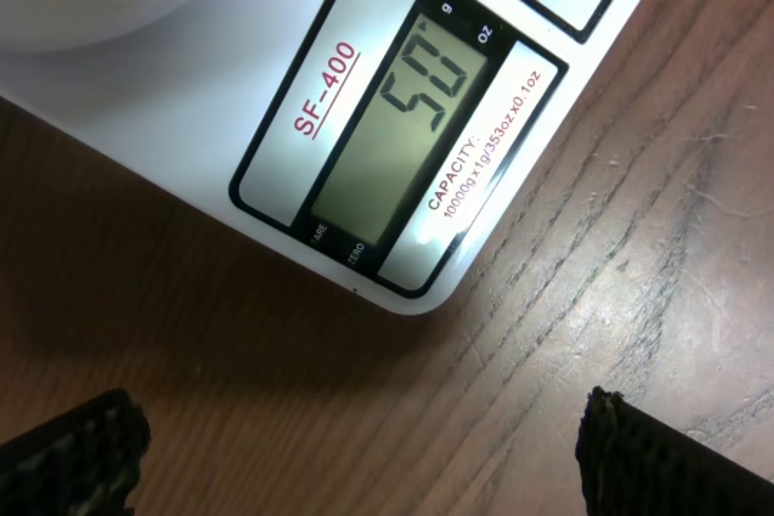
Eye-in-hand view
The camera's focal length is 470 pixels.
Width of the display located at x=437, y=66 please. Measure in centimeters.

1.8 centimeters

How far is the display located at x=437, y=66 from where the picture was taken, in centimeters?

11.0 centimeters

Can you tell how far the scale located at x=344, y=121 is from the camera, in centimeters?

11.1 centimeters

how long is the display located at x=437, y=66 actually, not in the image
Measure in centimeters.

5.3 centimeters

